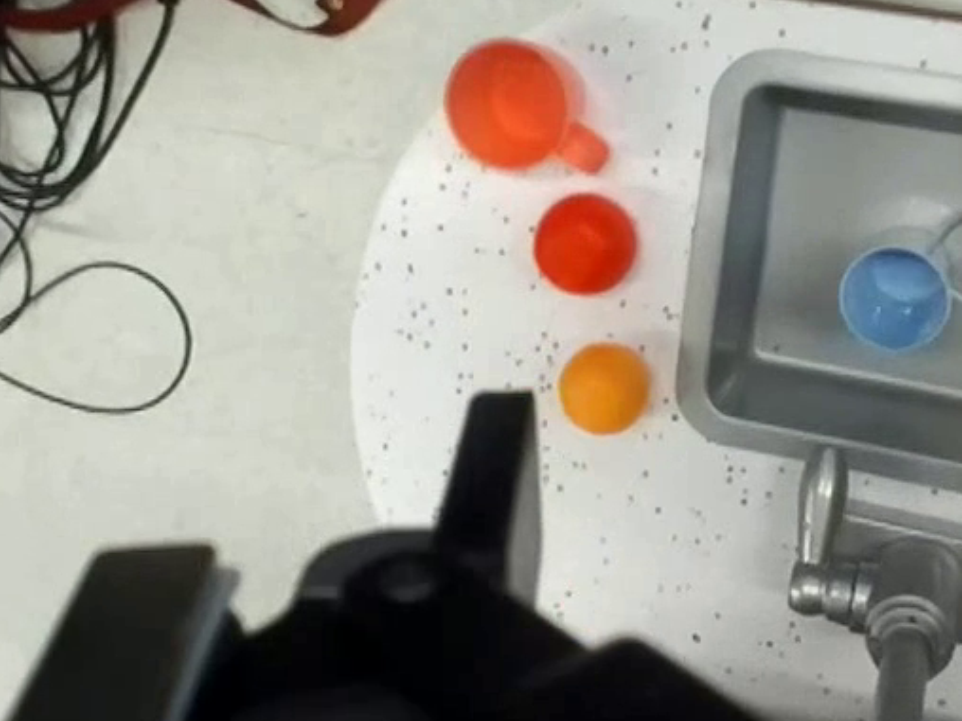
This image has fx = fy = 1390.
Query: Give your best guess for how wide the small orange ball near (603,388) is.
a) 43 millimeters b) 20 millimeters
Result: a) 43 millimeters
Query: What's the distance to the small orange ball near (603,388) from the camera position?
a) 437 millimeters b) 888 millimeters c) 307 millimeters d) 623 millimeters
Result: d) 623 millimeters
